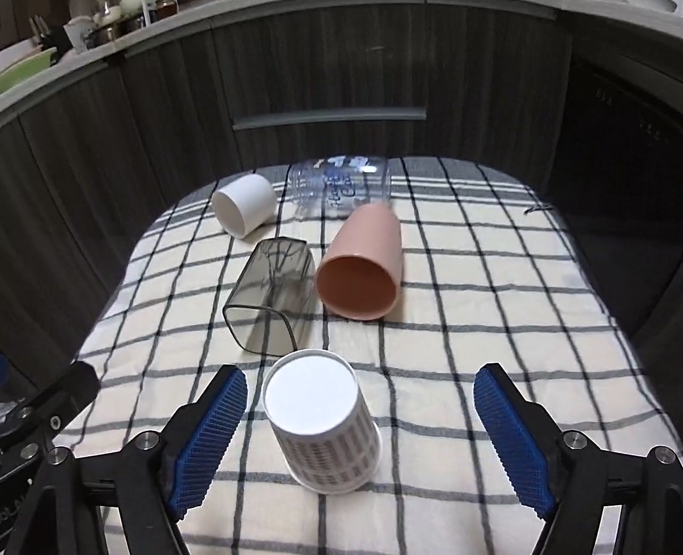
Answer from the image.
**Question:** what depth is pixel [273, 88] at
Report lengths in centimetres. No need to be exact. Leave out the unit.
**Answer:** 90

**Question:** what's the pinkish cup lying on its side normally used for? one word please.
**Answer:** drinking

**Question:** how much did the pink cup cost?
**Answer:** i can't tell what the pink cup cost from a photo.

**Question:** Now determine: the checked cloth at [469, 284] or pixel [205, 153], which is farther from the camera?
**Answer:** pixel [205, 153]

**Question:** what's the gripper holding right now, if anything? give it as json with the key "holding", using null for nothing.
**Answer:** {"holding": null}

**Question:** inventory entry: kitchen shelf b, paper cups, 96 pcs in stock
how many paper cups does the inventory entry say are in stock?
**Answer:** the entry lists 96 pcs of paper cups in stock.

